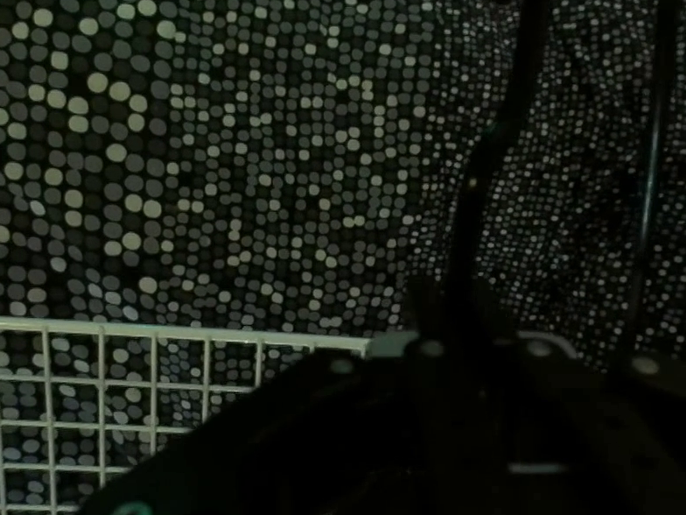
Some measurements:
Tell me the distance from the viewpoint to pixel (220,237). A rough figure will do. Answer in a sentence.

Pixel (220,237) appears at a camera distance of 465 millimeters.

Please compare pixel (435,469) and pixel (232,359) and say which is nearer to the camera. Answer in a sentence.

From the camera's viewpoint, the closer of pixel (435,469) and pixel (232,359) is pixel (435,469).

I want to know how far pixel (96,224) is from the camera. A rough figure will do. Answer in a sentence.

Relative to the camera, pixel (96,224) sits at a depth of 455 millimeters.

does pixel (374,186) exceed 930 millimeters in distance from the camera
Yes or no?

No

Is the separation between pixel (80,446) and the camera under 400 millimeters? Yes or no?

No

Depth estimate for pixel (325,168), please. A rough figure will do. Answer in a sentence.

The distance between the lens and pixel (325,168) is 473 millimeters.

